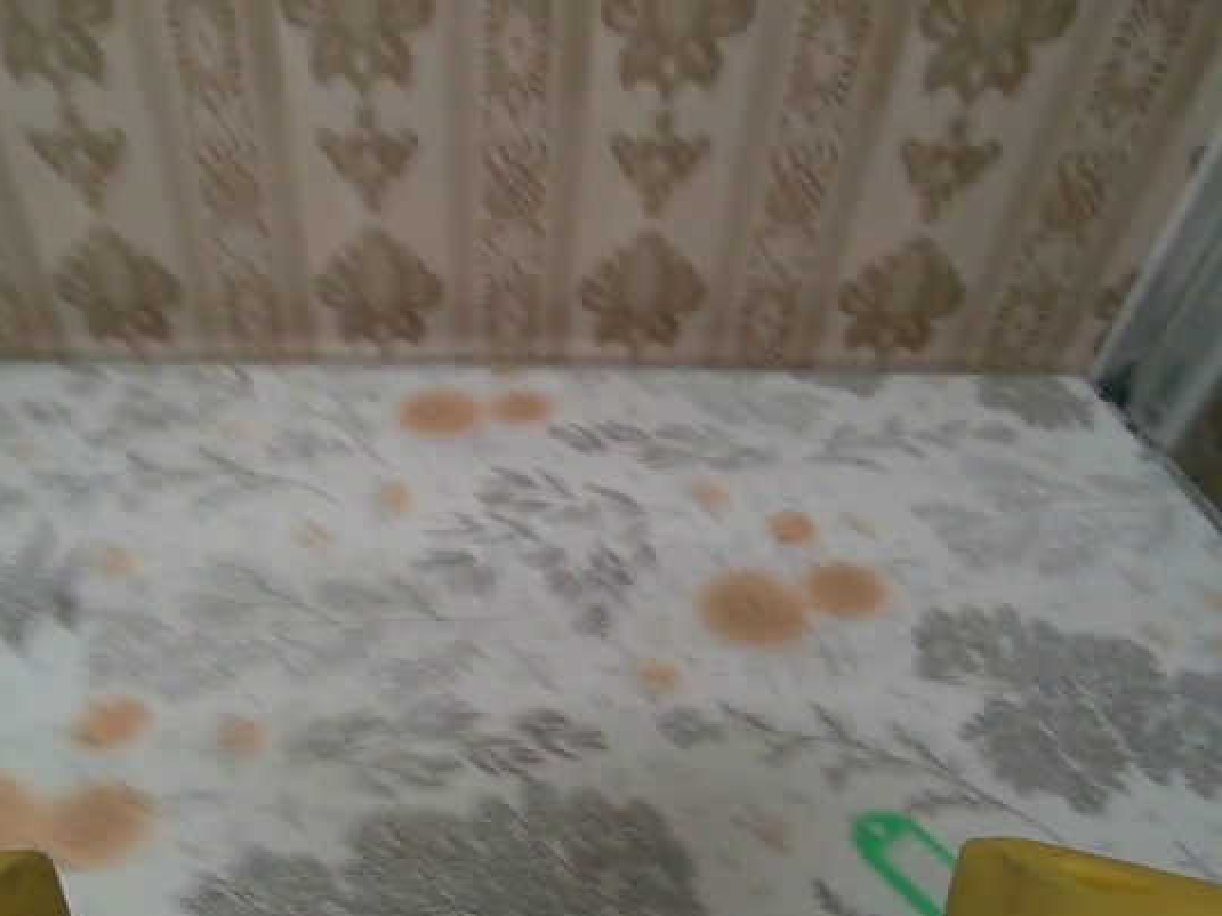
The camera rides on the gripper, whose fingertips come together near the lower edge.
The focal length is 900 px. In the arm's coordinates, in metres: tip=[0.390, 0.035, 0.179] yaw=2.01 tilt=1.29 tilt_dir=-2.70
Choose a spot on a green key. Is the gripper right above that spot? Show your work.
Green key: pixel (903, 857)
Spot straight below the gripper: below the picture
Error right in the picture ≈ 0.121 m
Error up in the picture ≈ 0.093 m
Picture right, in the arm's axes = (cos(yaw), sin(yaw)) = (cos(2.01), sin(2.01)) = (-0.425, 0.905)
Picture up, in the arm's axes = (-sin(yaw), cos(yaw)) = (-0.905, -0.425)
Move = error right · picture right + error up · picture up = 0.121 · (-0.425, 0.905) + 0.093 · (-0.905, -0.425) = (-0.136, 0.070) m
New position = tip + move = (0.390, 0.035) + (-0.136, 0.070) = (0.254, 0.105) m
Distance to move = √((-0.136)² + 0.070²) = 0.153 m
Lined up (within 0.02 m)? 0.153 ≥ 0.02, so no
